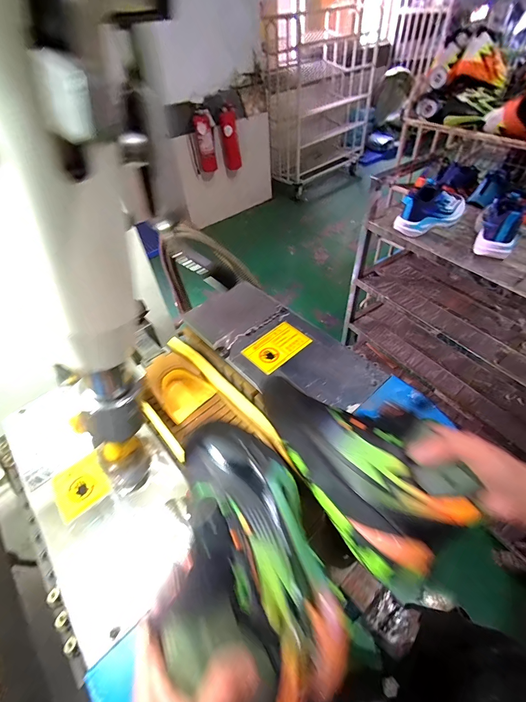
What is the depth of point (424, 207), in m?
0.814
